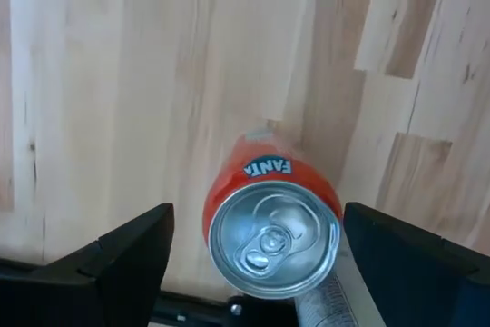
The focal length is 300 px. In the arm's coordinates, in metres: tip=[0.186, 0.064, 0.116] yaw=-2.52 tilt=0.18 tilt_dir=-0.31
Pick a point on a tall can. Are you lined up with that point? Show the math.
Tall can: at (272, 210)
Going straight down, the gripper lands at: (262, 209)
Offset right in the image ≈ 0.004 m
Offset up in the image ≈ -0.001 m
Image right, in the arm's axes = (cos(yaw), sin(yaw)) = (cos(-2.52), sin(-2.52)) = (-0.813, -0.582)
Image up, in the arm's axes = (-sin(yaw), cos(yaw)) = (0.582, -0.813)
Move = offset right × image right + offset up × image up = 0.004 × (-0.813, -0.582) + (-0.001) × (0.582, -0.813) = (-0.004, -0.002) m
New position = tip + move = (0.186, 0.064) + (-0.004, -0.002) = (0.182, 0.062) m
Distance to move = √((-0.004)² + (-0.002)²) = 0.004 m
Lined up (within 0.02 m)? 0.004 < 0.02, so yes
